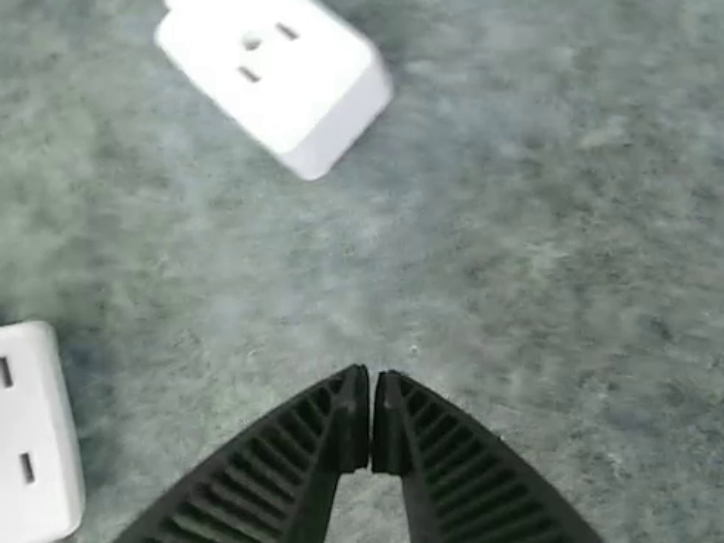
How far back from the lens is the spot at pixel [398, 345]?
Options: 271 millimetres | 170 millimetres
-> 170 millimetres
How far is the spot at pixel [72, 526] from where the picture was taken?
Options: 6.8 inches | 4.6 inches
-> 6.8 inches
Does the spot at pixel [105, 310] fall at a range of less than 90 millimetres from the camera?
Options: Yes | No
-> No
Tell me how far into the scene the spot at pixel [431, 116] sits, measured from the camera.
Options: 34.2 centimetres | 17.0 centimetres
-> 17.0 centimetres
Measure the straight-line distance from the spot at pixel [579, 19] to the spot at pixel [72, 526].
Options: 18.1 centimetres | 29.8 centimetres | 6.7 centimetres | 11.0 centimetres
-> 18.1 centimetres
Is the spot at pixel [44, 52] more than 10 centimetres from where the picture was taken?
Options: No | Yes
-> Yes
